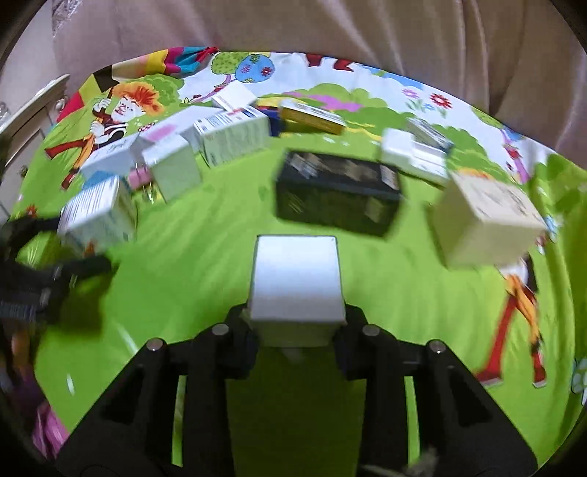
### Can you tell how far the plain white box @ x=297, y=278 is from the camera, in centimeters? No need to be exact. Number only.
9

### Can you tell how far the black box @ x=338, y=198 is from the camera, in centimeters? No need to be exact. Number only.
13

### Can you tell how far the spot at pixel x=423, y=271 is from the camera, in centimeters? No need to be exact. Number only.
14

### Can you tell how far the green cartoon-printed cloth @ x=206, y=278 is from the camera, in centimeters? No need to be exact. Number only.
13

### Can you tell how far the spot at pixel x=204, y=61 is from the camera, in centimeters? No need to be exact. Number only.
41

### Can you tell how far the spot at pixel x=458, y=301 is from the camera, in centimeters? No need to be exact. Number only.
12

